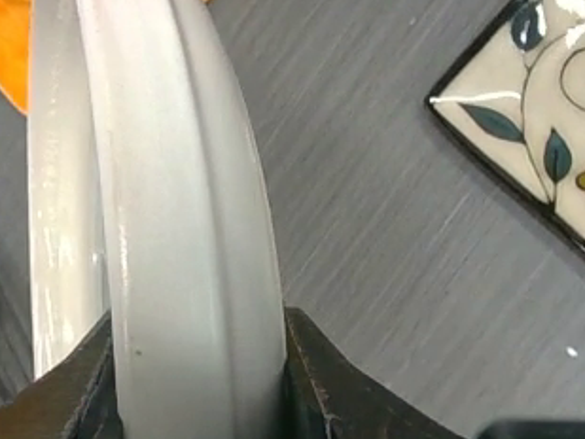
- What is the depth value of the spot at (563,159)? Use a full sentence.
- Relative to the camera, the spot at (563,159) sits at a depth of 39.6 cm.
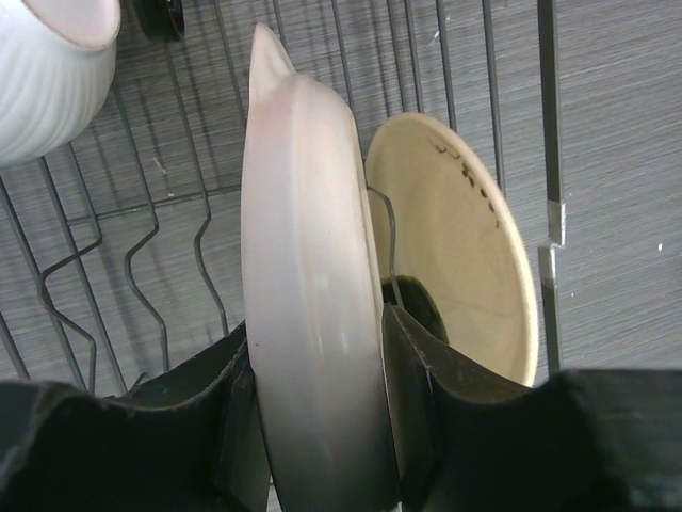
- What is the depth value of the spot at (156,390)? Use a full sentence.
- Relative to the camera, the spot at (156,390) sits at a depth of 7.1 cm.
